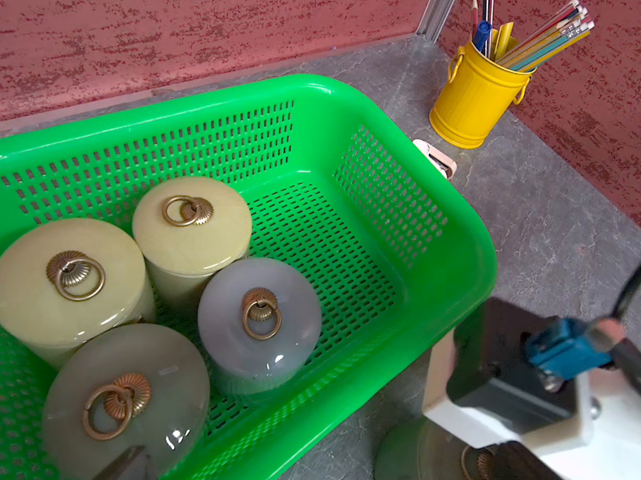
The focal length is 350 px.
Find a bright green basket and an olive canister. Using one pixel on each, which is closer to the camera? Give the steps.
Bright green basket: pixel (360, 216), depth ≈ 40.1 cm
Olive canister: pixel (70, 279), depth ≈ 20.3 cm
Comparison: 20.3 < 40.1
Answer: olive canister
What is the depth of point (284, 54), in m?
0.565
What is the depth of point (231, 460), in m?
0.209
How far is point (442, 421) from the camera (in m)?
0.136
